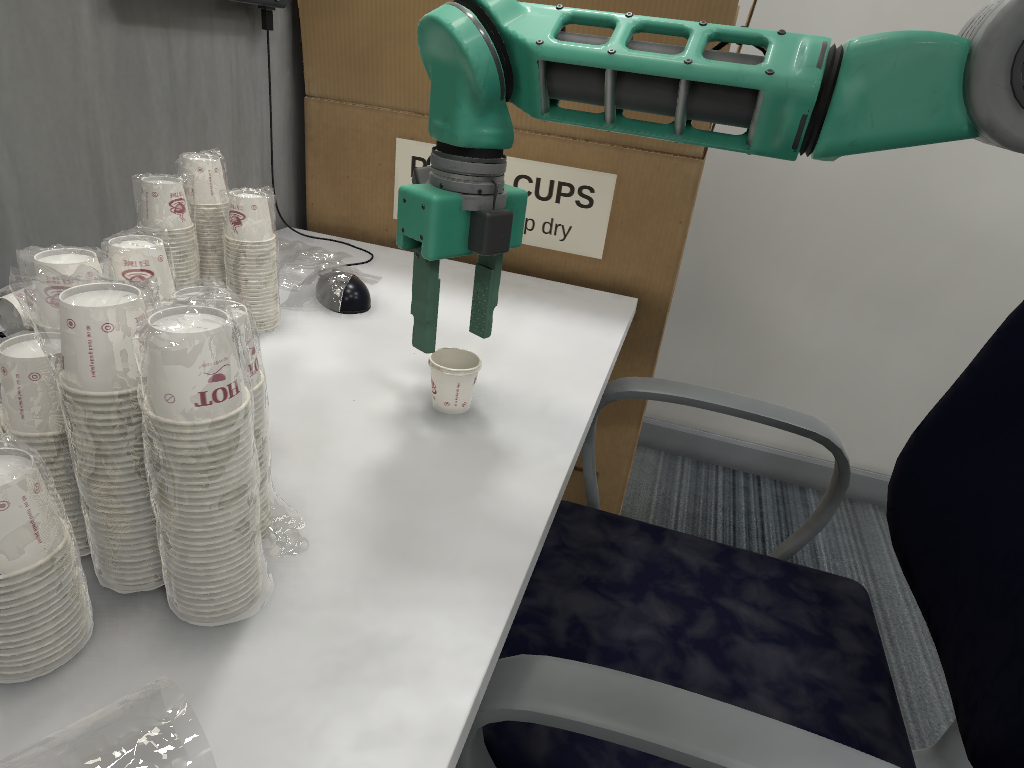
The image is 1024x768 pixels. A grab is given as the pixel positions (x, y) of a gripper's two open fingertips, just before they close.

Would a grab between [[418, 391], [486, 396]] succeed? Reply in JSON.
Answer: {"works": true}

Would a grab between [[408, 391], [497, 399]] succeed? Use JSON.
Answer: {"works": true}

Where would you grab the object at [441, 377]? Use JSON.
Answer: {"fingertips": [[410, 391], [493, 399]]}

